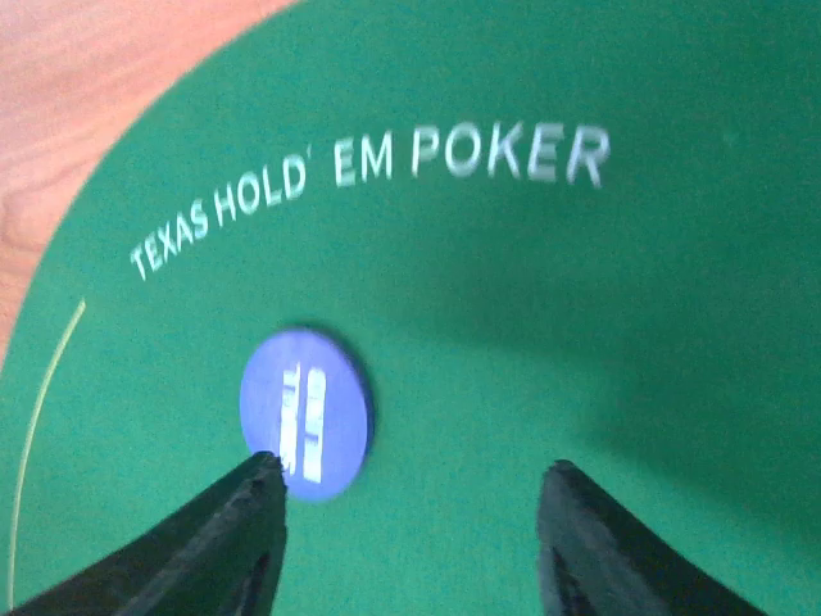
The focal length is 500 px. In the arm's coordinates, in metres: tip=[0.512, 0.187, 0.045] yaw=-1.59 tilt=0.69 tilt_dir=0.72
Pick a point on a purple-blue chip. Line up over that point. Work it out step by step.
Purple-blue chip: at (308, 412)
Spot straight below the gripper: (473, 444)
Offset right in the picture ≈ -0.047 m
Offset up in the picture ≈ 0.003 m
Picture right, in the arm's axes = (cos(yaw), sin(yaw)) = (cos(-1.59), sin(-1.59)) = (-0.019, -1.000)
Picture up, in the arm's axes = (-sin(yaw), cos(yaw)) = (1.000, -0.019)
Move = offset right × picture right + offset up × picture up = -0.047 × (-0.019, -1.000) + 0.003 × (1.000, -0.019) = (0.004, 0.047) m
Target = tip + move = (0.512, 0.187) + (0.004, 0.047) = (0.516, 0.234) m
Distance to move = √(0.004² + 0.047²) = 0.047 m
Lined up before the move (within 0.02 m)? 0.047 ≥ 0.02, so no
